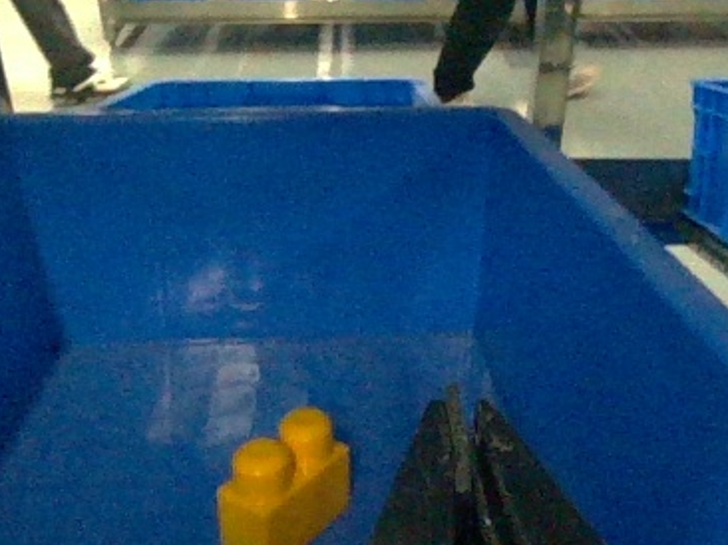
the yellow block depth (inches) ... 14.7
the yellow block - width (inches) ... 2.9
